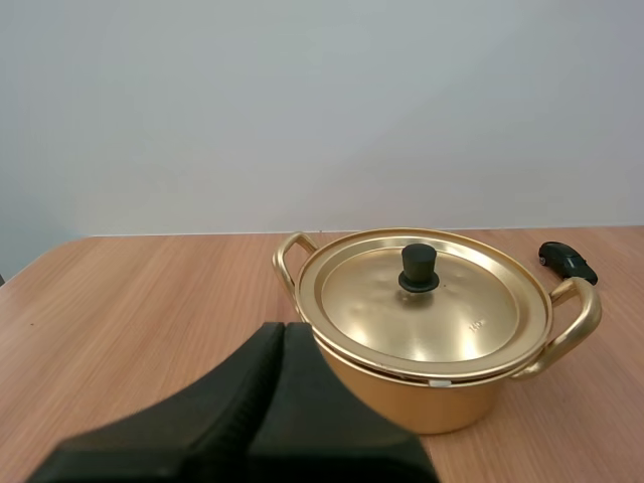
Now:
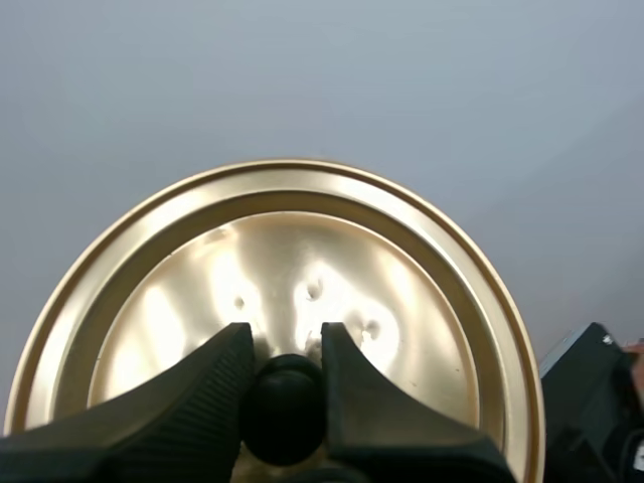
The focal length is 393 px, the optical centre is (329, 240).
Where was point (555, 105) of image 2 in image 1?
out of view
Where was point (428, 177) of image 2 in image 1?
out of view
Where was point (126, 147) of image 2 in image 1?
out of view
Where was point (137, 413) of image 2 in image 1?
on the gripper
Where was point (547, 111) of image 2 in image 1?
out of view
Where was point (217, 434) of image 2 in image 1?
on the gripper
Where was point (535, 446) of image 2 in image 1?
moved
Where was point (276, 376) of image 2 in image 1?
moved
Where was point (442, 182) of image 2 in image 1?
out of view
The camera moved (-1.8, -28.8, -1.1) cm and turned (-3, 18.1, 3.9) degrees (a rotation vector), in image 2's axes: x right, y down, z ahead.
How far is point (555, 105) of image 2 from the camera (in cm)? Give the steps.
In image 1: out of view, so can't triangulate
Depth by eye ≈ 37.9 cm
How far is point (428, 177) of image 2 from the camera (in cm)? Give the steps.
In image 1: out of view, so can't triangulate
Depth by eye ≈ 37.6 cm
